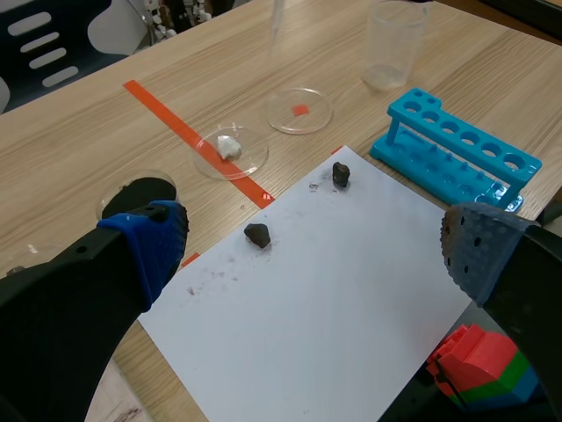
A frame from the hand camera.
Q: distance from camera to the spot at (359, 245)? Tell me briefly.
A: About 0.35 m.
Q: At what distance from the camera does the spot at (312, 352) appear? Tell me briefly.
A: Somewhere near 0.29 m.
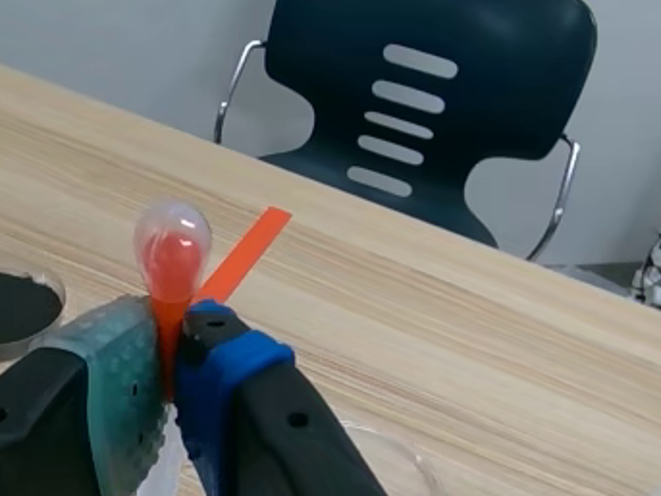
Q: distance from camera to the spot at (401, 37)? Tell me briefly.
A: About 1.14 m.
Q: At what distance from the camera does the spot at (243, 300) appear? Tell me briefly.
A: Somewhere near 0.51 m.
